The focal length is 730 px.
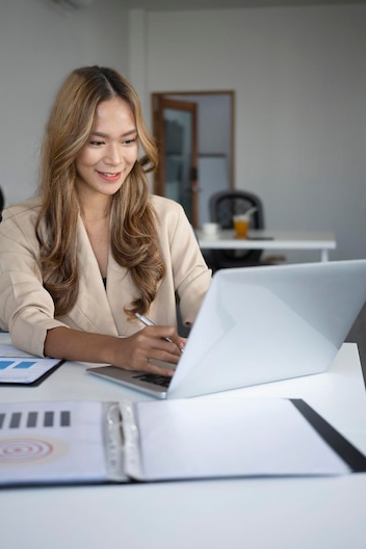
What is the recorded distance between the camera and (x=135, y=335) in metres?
1.16

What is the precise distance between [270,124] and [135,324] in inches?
232

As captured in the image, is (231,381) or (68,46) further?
(68,46)

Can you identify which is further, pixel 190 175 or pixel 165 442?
pixel 190 175

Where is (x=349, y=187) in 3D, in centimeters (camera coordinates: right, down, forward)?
(164, -85, 714)

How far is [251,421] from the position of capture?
87 cm

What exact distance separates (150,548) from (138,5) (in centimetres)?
699

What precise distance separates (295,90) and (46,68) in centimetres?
288

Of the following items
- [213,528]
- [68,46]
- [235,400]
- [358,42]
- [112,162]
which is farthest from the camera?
[358,42]

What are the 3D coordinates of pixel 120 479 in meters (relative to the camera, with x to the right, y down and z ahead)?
(-0.06, 0.20, 0.70)

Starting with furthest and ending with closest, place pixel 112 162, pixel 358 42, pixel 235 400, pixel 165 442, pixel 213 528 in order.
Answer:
pixel 358 42 → pixel 112 162 → pixel 235 400 → pixel 165 442 → pixel 213 528

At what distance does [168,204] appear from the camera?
5.72ft

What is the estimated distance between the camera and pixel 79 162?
1.62 m

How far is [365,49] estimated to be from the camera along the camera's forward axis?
6.96 meters

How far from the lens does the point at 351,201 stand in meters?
7.16

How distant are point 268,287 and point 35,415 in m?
0.33

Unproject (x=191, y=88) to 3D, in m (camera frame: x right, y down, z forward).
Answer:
(0.09, -1.86, 7.27)

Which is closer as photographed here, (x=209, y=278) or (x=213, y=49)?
(x=209, y=278)

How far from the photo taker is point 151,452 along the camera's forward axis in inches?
29.8

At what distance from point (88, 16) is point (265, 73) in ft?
6.51

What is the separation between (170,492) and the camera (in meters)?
0.69

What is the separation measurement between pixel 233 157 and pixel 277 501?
679cm

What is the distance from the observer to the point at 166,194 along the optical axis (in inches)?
310
